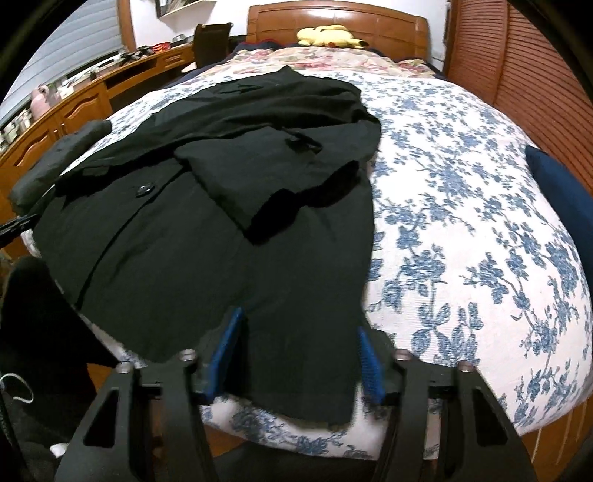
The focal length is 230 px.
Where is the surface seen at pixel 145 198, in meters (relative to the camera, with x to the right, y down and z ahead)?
(-0.166, -0.043, 0.198)

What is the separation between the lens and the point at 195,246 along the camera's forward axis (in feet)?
0.538

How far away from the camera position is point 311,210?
0.181 meters

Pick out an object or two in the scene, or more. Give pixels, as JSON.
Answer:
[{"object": "dark blue cushion", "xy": [560, 200]}]

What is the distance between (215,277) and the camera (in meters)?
0.150

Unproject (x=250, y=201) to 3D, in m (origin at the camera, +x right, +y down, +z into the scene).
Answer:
(-0.040, -0.030, 0.172)

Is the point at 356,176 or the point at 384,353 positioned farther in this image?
the point at 356,176

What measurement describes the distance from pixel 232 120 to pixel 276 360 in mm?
290

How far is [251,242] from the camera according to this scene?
169 mm

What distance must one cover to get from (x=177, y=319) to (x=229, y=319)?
5.1cm

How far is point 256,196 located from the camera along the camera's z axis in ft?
0.571

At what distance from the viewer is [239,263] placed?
0.516ft

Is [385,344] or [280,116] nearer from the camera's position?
[385,344]

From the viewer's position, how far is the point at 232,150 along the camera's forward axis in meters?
0.226

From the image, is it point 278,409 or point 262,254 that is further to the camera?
point 262,254

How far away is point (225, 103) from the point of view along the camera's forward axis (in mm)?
308

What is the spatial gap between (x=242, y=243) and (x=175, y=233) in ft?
0.206

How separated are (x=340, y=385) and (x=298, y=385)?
2.3 centimetres
